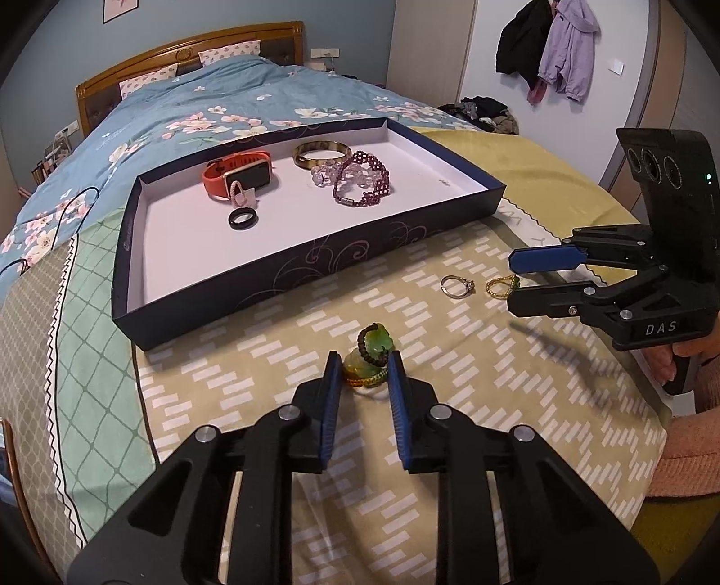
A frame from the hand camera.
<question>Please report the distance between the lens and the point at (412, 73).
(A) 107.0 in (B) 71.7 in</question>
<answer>B</answer>
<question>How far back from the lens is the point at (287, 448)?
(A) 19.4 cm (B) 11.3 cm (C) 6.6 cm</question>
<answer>C</answer>
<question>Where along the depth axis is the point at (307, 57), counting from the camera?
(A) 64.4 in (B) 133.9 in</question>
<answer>A</answer>
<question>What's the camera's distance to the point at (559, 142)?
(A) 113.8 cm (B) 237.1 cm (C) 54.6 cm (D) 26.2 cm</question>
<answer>A</answer>
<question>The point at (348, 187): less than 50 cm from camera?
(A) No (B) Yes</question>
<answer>B</answer>
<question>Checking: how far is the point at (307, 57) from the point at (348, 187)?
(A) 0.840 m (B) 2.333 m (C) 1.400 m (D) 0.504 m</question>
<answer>B</answer>
